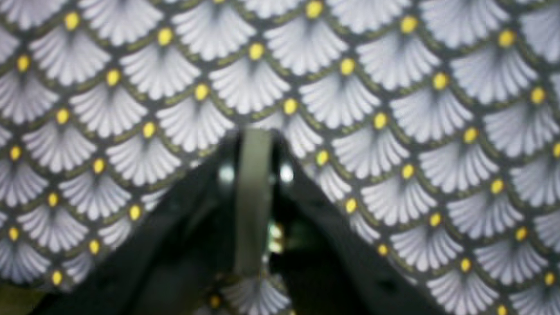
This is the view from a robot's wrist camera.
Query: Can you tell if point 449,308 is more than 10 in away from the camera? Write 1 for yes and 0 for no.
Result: 0
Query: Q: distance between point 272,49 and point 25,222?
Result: 5.5 in
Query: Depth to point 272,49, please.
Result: 5.8 in
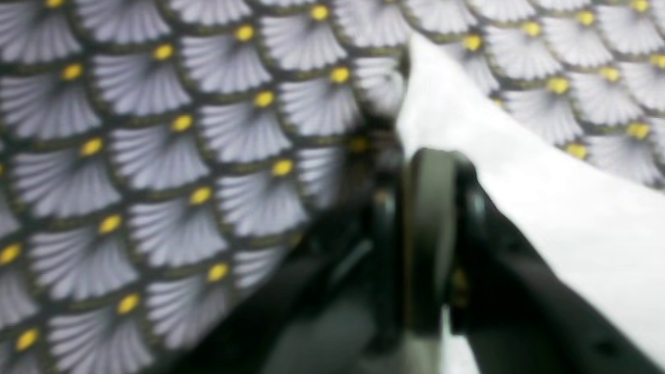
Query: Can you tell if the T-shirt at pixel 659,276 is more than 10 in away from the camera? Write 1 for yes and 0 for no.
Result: 0
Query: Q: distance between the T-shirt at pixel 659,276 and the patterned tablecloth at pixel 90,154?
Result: 8.0 in
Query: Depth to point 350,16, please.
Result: 7.0 in
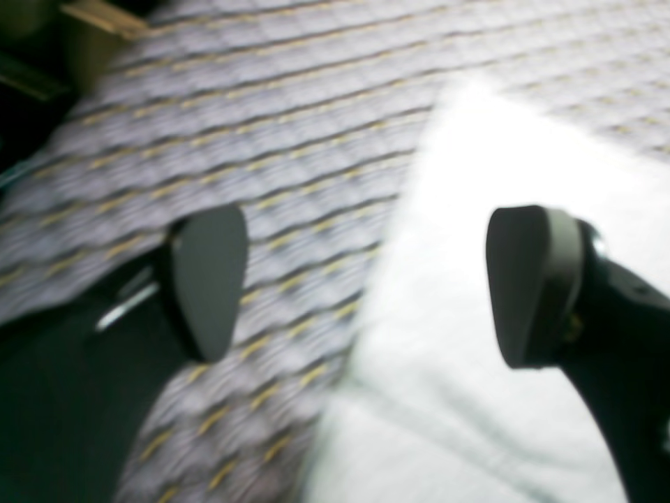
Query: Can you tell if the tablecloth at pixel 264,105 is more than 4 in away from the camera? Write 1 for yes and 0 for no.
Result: 1
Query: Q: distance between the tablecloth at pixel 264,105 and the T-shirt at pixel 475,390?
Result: 9.0 in
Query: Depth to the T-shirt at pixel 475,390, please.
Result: 8.7 in
